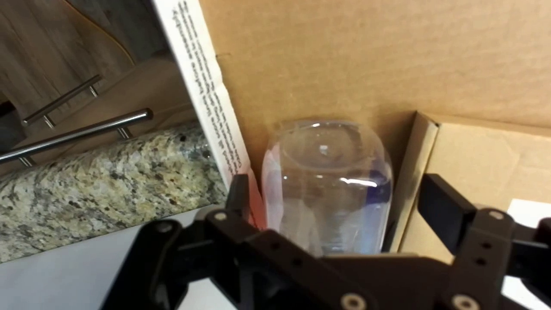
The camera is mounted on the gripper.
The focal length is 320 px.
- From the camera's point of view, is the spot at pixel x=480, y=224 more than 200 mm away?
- no
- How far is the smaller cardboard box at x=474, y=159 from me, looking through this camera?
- 155 mm
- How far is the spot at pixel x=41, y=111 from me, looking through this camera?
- 547 mm
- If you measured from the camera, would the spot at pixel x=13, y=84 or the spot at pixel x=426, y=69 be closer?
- the spot at pixel x=426, y=69
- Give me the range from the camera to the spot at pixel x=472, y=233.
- 100 mm
